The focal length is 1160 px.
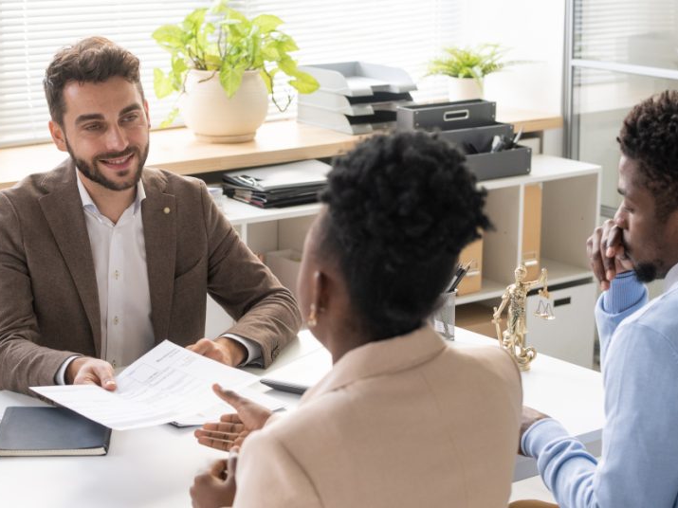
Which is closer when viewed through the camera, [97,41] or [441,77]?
[97,41]

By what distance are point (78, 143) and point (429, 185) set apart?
142 cm

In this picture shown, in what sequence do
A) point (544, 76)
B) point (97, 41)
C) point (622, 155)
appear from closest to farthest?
point (622, 155), point (97, 41), point (544, 76)

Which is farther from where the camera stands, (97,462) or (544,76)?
(544,76)

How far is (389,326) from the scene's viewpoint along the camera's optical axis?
1230 millimetres

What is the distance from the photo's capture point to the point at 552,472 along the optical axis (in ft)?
5.74

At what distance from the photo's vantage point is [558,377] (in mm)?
2297

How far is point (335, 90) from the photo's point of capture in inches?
157

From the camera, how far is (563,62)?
4.41m

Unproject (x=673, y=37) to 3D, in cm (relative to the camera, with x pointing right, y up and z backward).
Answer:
(115, 74, -401)

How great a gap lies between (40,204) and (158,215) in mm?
257

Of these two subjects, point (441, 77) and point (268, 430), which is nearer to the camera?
point (268, 430)

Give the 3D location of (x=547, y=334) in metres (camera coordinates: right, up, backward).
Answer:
(0.74, -0.28, -4.10)

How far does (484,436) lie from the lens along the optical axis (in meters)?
1.25

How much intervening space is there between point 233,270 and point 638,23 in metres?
2.20

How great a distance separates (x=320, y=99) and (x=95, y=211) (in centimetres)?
176

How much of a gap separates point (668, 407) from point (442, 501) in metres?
0.45

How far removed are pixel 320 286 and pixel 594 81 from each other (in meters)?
3.32

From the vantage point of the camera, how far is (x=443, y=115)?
390 centimetres

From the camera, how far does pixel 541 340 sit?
4.09 m

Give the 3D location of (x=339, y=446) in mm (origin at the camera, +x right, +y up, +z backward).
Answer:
(1, -192, -1154)

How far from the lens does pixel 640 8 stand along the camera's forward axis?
4.11 meters

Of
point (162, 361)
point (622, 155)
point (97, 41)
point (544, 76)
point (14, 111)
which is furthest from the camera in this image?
point (544, 76)
